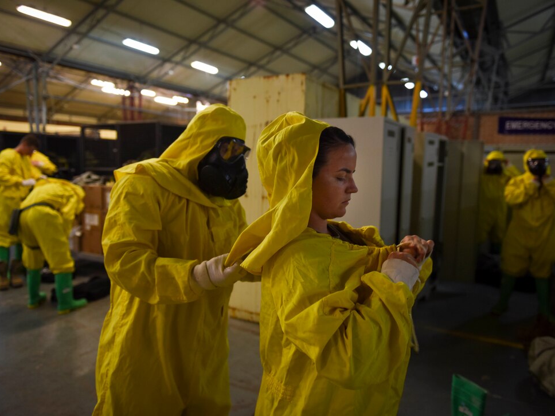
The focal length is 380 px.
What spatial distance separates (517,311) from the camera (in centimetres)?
411

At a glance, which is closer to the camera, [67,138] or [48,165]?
[48,165]

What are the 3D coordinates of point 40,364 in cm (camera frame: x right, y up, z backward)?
(-184, -122, -289)

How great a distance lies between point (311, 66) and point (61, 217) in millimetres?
12553

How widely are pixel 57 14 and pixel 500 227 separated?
950cm

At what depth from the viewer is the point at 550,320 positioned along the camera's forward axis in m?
3.73

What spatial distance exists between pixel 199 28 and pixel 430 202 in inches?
337

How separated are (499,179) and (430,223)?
1.53 m

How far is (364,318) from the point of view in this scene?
0.83m

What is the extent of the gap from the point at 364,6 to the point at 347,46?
13.8 ft

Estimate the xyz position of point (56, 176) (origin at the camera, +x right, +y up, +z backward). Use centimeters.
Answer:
(-285, 41, -480)

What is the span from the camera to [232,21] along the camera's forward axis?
33.9 feet

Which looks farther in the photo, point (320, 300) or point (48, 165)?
point (48, 165)

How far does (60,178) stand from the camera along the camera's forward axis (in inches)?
188

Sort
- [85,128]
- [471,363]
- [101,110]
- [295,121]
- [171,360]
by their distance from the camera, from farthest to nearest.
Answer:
1. [101,110]
2. [85,128]
3. [471,363]
4. [171,360]
5. [295,121]

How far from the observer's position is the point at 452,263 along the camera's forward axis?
5.17 meters

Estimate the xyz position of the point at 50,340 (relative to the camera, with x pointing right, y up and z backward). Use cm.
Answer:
(-200, -117, -329)

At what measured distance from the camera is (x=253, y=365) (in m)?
2.90

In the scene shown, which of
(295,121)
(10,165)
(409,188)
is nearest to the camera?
(295,121)

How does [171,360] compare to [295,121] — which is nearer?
[295,121]

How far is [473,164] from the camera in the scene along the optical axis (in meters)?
5.02

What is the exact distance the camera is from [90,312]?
3.94 m

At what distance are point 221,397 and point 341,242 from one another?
104 centimetres
